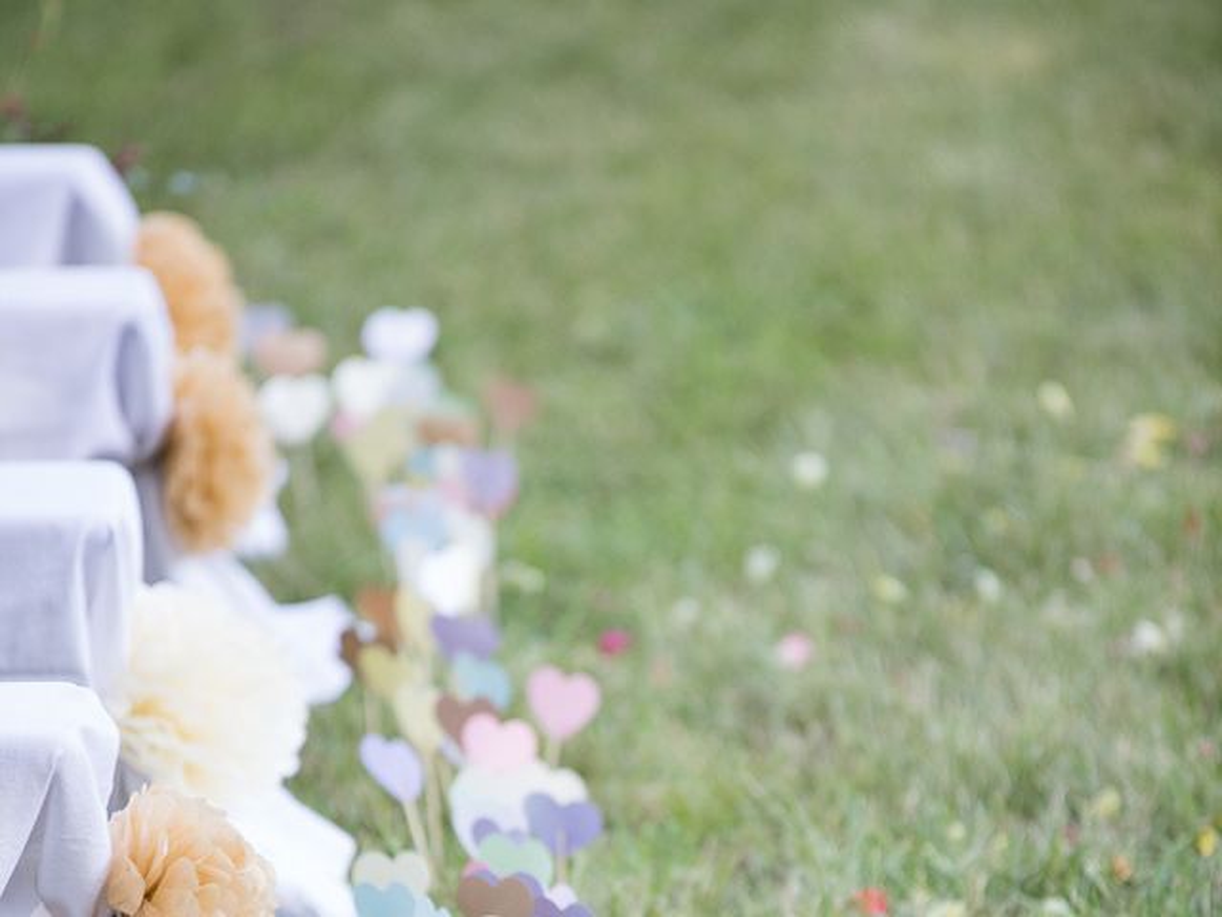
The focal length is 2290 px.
How far off is the pink paper heart near 562,700 from whoever took this picture?
Answer: 8 feet
Please check if the peach tissue paper pompom near 207,700's width goes beyond 1.1 feet.
Answer: no
0.5 feet of clearance, enough for the pink paper heart near 562,700?
Answer: yes
Which object is bigger overall: the white paper heart near 506,797 or the purple paper heart near 564,824?
Answer: the white paper heart
The purple paper heart near 564,824 or the orange pompom decoration near 214,453: which one is farther away from the camera?
Answer: the orange pompom decoration
